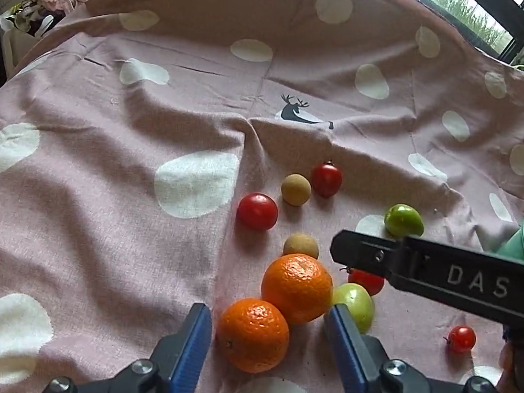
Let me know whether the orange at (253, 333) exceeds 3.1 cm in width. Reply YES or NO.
YES
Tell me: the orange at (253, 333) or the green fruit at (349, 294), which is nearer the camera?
I'd say the orange.
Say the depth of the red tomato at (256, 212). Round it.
Its depth is about 21 cm.
